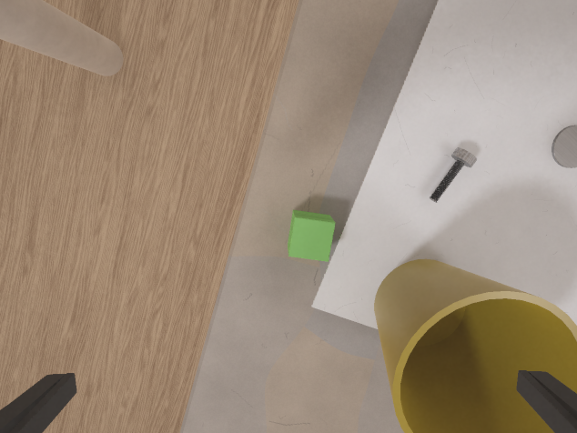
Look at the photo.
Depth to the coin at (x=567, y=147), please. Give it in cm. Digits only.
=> 21.0
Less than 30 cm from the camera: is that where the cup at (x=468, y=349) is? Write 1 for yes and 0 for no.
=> 1
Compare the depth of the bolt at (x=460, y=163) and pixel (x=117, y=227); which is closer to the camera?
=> bolt at (x=460, y=163)
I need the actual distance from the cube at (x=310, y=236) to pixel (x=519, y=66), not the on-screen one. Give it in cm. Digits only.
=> 14.1
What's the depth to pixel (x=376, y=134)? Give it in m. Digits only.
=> 0.208
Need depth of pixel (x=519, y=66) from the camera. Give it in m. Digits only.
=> 0.202
